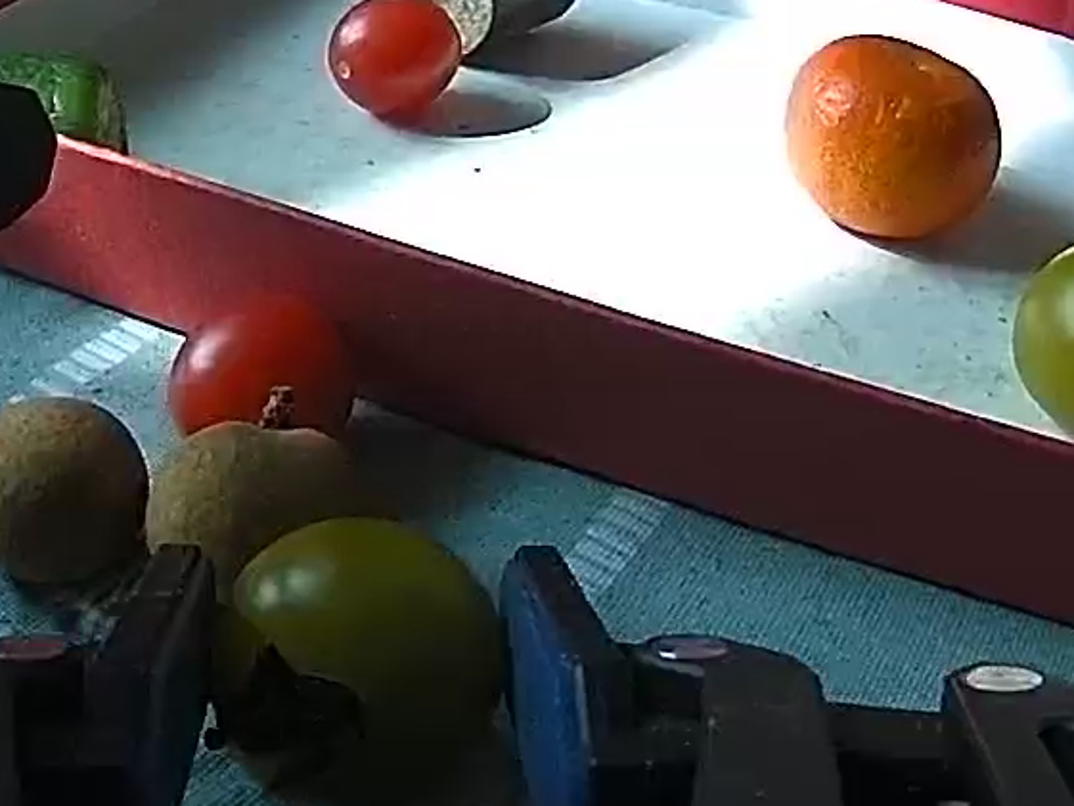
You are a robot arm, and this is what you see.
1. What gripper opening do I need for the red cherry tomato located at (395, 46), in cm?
Around 2.7 cm across.
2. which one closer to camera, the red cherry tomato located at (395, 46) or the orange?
That's the orange.
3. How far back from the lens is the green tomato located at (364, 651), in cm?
Looks like 12.7 cm.
